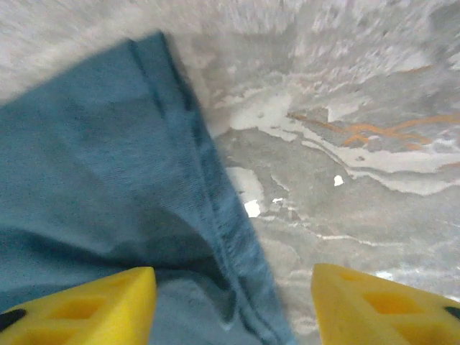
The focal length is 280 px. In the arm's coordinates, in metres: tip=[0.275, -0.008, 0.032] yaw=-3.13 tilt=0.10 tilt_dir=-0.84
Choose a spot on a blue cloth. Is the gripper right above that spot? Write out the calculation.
Blue cloth: at (116, 185)
Spot straight below the gripper: (236, 242)
Error right in the picture ≈ -0.044 m
Error up in the picture ≈ 0.027 m
Picture right, in the arm's axes = (cos(yaw), sin(yaw)) = (cos(-3.13), sin(-3.13)) = (-1.000, -0.012)
Picture up, in the arm's axes = (-sin(yaw), cos(yaw)) = (0.012, -1.000)
Move = error right * picture right + error up * picture up = -0.044 * (-1.000, -0.012) + 0.027 * (0.012, -1.000) = (0.044, -0.026) m
Goal = tip + move = (0.275, -0.008) + (0.044, -0.026) = (0.319, -0.034) m
Distance to move = sqrt(0.044^2 + (-0.026)^2) = 0.051 m
Lined up (within 0.02 m)? 0.051 >= 0.02, so no
